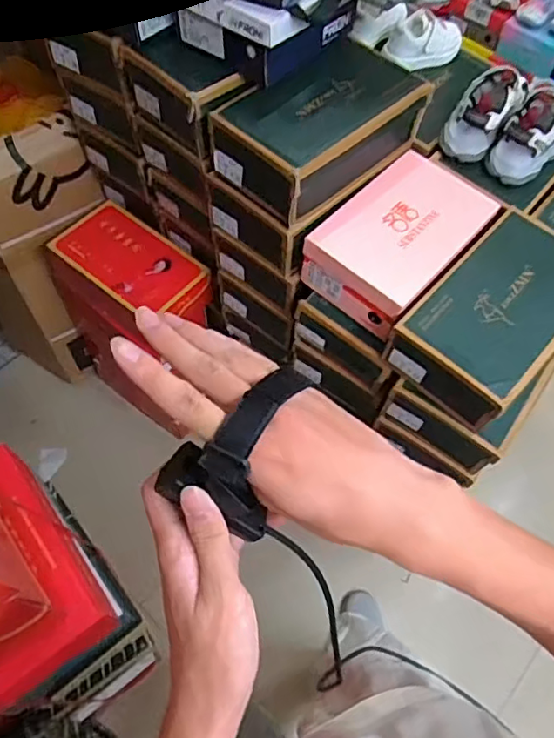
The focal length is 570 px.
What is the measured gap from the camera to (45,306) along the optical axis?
140.5cm

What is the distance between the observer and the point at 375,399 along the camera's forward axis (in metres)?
1.01

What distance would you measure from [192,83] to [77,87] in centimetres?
27.0

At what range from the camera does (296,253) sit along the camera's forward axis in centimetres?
94.3

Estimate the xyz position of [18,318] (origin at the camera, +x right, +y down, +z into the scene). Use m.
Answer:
(-0.655, -0.129, 1.450)

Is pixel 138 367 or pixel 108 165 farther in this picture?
pixel 108 165

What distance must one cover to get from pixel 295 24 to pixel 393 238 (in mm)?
341

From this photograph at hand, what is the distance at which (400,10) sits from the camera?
3.733 ft

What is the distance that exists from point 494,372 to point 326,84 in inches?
20.56

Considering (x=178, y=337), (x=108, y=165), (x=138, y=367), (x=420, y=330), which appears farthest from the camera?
(x=108, y=165)

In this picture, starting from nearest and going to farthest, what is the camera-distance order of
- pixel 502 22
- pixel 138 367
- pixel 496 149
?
pixel 138 367 → pixel 496 149 → pixel 502 22

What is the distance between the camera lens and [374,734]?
0.46m

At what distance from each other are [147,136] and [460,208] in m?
0.58

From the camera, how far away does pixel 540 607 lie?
0.32 m

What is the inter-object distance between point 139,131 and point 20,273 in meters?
0.47

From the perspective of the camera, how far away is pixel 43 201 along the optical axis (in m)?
1.26

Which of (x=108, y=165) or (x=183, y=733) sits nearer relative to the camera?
(x=183, y=733)

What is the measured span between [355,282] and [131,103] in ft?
1.75

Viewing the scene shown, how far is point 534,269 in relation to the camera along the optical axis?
87.6cm

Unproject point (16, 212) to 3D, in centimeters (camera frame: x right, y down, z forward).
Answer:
(-56.0, -33.7, 123.2)

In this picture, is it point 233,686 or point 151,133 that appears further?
point 151,133

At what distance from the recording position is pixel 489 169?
99.3 centimetres

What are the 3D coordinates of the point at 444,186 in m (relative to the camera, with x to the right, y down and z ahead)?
(0.287, -0.312, 0.980)
